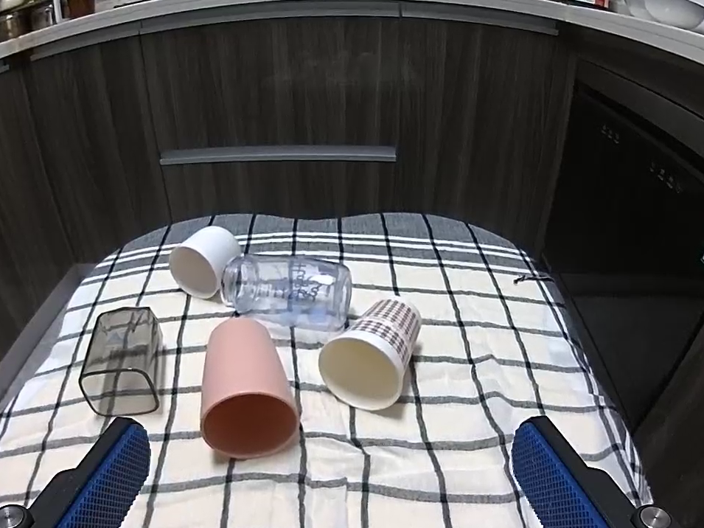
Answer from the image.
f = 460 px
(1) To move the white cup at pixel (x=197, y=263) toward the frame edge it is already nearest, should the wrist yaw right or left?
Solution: right
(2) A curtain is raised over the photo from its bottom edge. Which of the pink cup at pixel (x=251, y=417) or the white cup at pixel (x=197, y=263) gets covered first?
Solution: the pink cup
